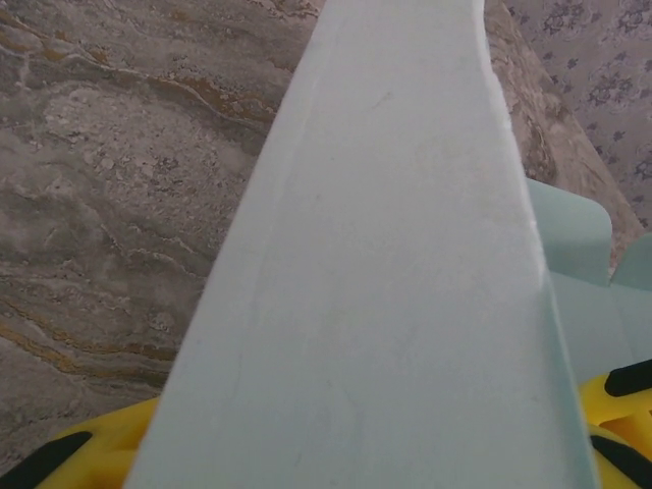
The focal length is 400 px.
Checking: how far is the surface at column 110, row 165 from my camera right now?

The camera is 0.137 m from the surface at column 110, row 165.

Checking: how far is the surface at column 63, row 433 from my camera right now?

The camera is 0.102 m from the surface at column 63, row 433.

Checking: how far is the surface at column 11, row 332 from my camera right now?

The camera is 0.105 m from the surface at column 11, row 332.

